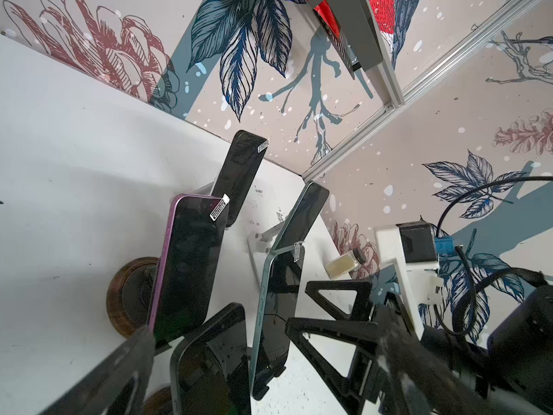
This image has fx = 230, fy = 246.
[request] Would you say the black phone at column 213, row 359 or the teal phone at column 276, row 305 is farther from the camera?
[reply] teal phone
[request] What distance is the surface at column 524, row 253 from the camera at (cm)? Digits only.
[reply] 59.0
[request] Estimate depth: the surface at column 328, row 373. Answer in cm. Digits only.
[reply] 19.4
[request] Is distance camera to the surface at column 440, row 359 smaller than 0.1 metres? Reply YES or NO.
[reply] NO
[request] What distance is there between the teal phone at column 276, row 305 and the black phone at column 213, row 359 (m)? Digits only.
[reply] 0.082
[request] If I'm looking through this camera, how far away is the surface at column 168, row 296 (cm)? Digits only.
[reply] 22.3
